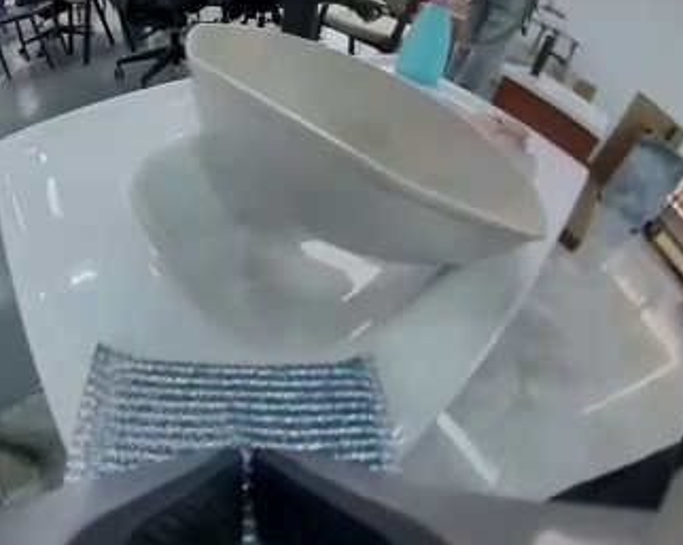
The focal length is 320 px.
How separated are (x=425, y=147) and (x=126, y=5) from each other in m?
1.49

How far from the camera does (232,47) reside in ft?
0.82

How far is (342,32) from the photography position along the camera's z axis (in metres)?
1.12

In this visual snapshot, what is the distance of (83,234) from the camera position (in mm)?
165

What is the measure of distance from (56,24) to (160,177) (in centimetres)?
283.9

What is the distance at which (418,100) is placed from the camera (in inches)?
14.44

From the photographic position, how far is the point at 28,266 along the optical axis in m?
0.14

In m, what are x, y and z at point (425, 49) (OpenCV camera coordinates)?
(0.160, -0.372, 0.501)

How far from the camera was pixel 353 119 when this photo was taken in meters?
0.37

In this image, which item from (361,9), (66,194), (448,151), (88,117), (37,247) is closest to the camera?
(37,247)

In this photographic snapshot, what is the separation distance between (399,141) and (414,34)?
0.28 metres

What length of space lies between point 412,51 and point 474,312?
19.31 inches

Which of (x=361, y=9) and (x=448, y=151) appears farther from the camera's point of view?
(x=448, y=151)

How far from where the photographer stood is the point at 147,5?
3.125ft

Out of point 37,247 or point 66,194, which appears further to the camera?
point 66,194

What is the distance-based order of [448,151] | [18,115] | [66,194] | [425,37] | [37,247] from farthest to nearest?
[18,115] > [425,37] > [448,151] > [66,194] > [37,247]

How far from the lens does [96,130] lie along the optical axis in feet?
0.75

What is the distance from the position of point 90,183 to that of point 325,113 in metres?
0.27

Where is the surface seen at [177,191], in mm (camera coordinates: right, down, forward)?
(-121, -64, 215)

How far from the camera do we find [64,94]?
114.0cm

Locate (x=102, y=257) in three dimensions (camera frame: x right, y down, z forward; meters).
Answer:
(-0.145, -0.011, 0.160)

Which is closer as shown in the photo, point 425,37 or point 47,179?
point 47,179

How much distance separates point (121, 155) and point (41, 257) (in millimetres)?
120
